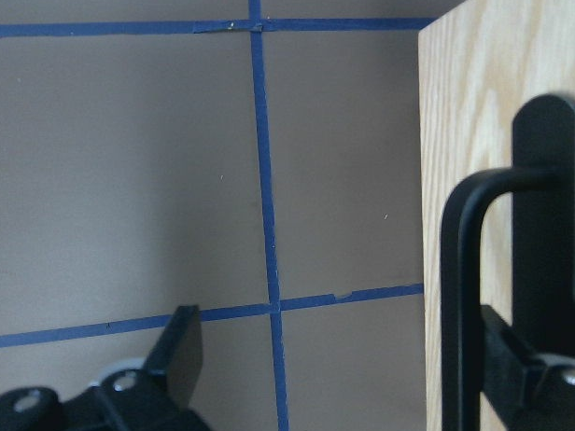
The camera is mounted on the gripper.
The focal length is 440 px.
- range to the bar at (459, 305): 5 inches
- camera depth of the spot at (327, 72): 14 inches
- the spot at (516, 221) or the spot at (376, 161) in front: the spot at (516, 221)
